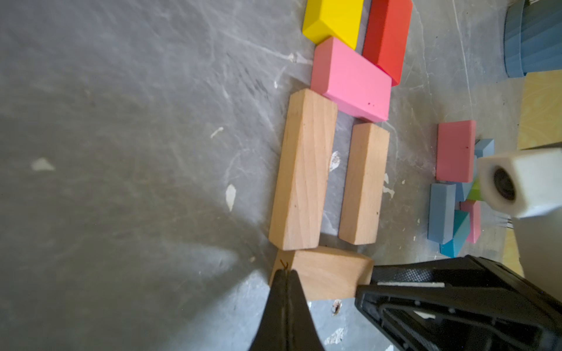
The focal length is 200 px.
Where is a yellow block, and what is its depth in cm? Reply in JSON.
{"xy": [332, 17], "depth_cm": 10.2}
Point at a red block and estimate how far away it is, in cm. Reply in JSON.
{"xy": [391, 12], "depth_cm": 13.3}
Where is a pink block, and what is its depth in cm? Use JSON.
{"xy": [348, 79], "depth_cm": 11.1}
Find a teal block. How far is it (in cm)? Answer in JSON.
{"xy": [449, 249], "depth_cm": 23.6}
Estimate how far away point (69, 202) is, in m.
0.063
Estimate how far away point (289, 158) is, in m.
0.099
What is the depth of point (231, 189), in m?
0.093
